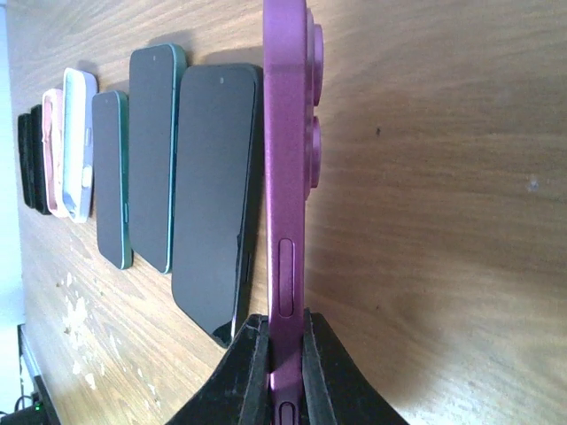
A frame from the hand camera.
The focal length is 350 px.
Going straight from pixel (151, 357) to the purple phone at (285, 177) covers two hundred sixty-eight millimetres.
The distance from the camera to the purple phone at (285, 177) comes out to sixty-seven millimetres.
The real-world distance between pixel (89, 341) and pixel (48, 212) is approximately one hundred ninety-five millimetres.
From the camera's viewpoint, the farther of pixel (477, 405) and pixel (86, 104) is pixel (86, 104).
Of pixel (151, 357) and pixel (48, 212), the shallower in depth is pixel (151, 357).
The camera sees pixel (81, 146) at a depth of three hundred fifty-nine millimetres.
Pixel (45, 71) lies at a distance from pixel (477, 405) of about five hundred eighty-six millimetres.
